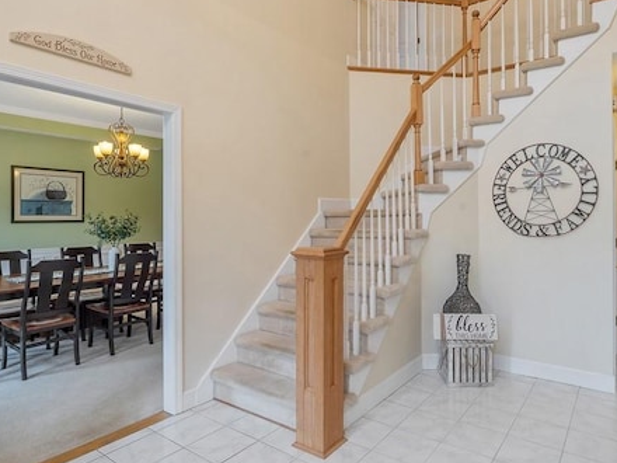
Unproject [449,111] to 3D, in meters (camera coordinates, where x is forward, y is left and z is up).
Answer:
(4.36, -1.61, 1.37)

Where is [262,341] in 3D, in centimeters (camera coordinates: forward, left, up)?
(327, 35, -87)

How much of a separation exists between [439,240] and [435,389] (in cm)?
124

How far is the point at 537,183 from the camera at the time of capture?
3224 millimetres

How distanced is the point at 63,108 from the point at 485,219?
5718 millimetres

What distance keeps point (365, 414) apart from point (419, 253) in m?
1.38

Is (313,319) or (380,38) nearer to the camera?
(313,319)

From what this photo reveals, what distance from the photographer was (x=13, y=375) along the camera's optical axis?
385 centimetres

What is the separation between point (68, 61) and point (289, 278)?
7.41 feet

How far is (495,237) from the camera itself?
349 centimetres

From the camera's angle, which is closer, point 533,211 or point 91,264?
point 533,211

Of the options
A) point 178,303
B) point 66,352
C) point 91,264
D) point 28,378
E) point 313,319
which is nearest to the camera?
point 313,319

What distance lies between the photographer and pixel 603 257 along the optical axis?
296 centimetres

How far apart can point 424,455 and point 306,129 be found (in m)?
2.94

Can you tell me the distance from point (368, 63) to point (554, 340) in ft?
11.4

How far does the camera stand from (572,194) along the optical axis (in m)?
3.06

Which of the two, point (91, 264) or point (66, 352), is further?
point (91, 264)

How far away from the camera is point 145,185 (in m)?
7.63

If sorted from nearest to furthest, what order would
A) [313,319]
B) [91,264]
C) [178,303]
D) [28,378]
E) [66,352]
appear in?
[313,319], [178,303], [28,378], [66,352], [91,264]

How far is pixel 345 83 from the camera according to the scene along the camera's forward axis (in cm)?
446

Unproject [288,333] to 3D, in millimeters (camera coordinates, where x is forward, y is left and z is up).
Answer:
(3336, 150, -824)

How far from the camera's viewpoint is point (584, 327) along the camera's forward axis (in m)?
3.09

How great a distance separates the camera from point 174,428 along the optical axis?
280 centimetres
